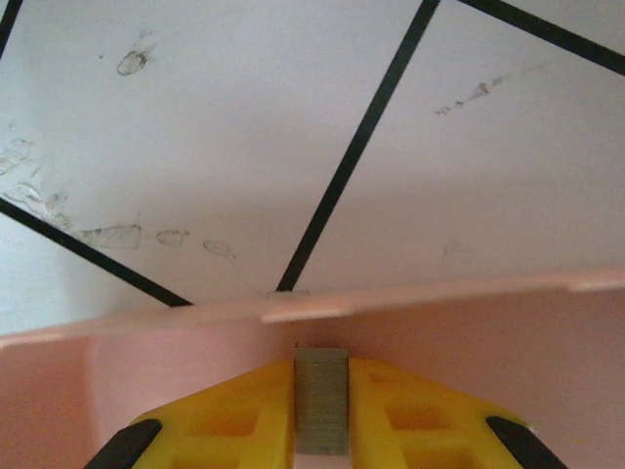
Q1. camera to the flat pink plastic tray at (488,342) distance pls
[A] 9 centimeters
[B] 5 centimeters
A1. [A] 9 centimeters

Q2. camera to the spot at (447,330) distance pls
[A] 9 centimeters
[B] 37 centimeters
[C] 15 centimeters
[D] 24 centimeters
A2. [A] 9 centimeters

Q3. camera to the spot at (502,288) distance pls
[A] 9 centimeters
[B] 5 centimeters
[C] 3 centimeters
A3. [A] 9 centimeters

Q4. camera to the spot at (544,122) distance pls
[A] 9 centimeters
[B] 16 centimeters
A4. [A] 9 centimeters

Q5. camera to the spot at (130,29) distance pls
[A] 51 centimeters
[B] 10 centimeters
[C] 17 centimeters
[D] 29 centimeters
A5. [B] 10 centimeters

